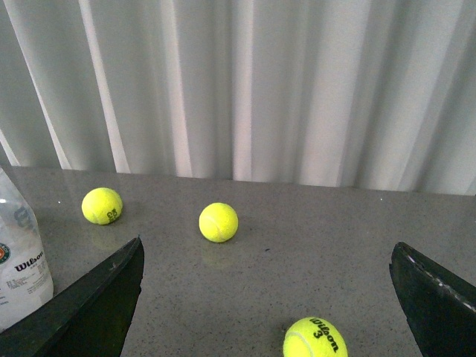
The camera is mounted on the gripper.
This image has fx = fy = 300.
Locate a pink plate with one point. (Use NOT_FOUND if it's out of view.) NOT_FOUND
